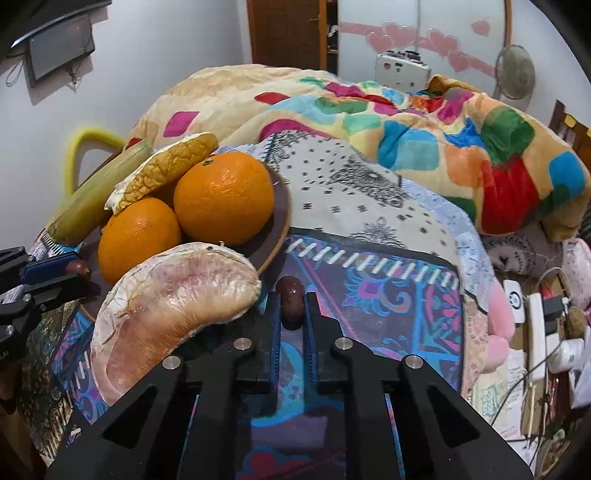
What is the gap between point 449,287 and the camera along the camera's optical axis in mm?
125

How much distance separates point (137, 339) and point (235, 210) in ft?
0.273

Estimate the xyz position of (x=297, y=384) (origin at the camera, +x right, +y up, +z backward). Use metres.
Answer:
(0.005, -0.071, -0.101)

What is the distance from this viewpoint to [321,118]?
0.390 meters

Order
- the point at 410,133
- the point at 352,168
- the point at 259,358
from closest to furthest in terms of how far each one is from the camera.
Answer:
the point at 259,358 → the point at 352,168 → the point at 410,133

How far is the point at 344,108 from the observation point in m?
0.455

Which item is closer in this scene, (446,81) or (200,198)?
(200,198)

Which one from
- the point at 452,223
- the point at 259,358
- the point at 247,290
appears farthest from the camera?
the point at 452,223

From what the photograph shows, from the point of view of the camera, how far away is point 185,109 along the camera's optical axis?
0.469 m

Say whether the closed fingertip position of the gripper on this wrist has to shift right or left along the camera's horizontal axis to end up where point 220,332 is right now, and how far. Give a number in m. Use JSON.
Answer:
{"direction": "left", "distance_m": 0.040}

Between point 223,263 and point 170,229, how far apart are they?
0.135ft

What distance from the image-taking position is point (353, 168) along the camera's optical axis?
0.242 m

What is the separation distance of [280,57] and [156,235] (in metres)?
2.689

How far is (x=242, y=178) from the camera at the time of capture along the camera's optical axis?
12.2 centimetres

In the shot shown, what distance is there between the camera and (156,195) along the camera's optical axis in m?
0.126

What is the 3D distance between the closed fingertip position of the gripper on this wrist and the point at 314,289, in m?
0.019

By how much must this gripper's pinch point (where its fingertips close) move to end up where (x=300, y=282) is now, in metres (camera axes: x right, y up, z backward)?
(0.006, 0.015, -0.004)

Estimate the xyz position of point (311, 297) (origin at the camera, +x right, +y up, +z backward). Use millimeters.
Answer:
(12, -27, -116)

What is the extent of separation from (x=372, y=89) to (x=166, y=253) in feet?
3.001

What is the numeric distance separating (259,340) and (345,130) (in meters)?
0.395

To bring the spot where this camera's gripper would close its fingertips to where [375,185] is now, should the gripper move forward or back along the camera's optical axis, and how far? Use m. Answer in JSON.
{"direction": "forward", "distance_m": 0.080}

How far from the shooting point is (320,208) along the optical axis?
0.571 ft

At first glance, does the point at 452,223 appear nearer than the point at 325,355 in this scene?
No

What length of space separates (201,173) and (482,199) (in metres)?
0.419

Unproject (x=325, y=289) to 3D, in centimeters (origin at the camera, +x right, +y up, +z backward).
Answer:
(2.3, -2.7, -13.7)

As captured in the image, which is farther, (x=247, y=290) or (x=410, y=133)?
(x=410, y=133)

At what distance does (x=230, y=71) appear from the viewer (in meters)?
0.581
